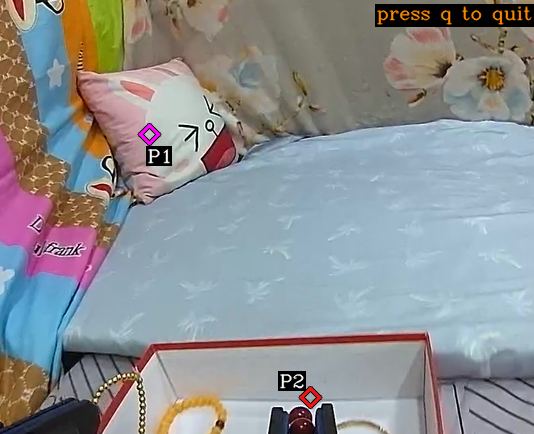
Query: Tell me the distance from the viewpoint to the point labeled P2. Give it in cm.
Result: 31.7 cm
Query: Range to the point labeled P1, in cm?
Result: 90.5 cm
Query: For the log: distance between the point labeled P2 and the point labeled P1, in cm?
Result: 74.2 cm
